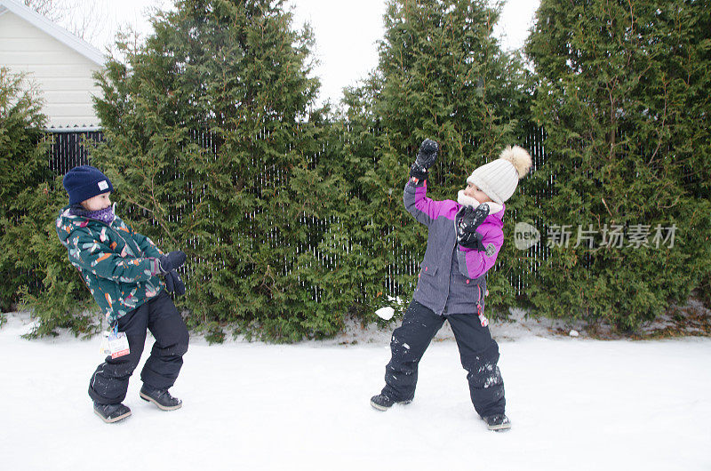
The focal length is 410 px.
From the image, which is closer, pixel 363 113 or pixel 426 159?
pixel 426 159

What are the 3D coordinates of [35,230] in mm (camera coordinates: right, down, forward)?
(-4125, -63, 5230)

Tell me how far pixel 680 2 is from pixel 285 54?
14.6ft

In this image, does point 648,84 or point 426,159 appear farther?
point 648,84

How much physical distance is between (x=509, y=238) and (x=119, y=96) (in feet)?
16.3

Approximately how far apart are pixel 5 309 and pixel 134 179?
3168 mm

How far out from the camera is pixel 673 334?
5094 mm

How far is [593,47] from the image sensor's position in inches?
183

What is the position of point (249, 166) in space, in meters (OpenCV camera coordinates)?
(-1.21, -0.79, 4.63)

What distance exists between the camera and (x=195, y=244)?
478 centimetres

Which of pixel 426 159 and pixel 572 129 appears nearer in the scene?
pixel 426 159

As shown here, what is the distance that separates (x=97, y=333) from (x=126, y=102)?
9.68 feet

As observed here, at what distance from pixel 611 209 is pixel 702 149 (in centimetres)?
114

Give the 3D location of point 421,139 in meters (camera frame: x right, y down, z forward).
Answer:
(0.78, -1.12, 4.75)

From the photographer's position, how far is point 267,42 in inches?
179

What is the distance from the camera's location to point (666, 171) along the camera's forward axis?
4652mm

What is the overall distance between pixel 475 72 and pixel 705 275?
3.89 meters

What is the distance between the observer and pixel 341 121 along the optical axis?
478cm

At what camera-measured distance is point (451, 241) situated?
2.88 m

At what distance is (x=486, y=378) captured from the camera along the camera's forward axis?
2.79 m

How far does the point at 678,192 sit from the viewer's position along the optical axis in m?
4.65
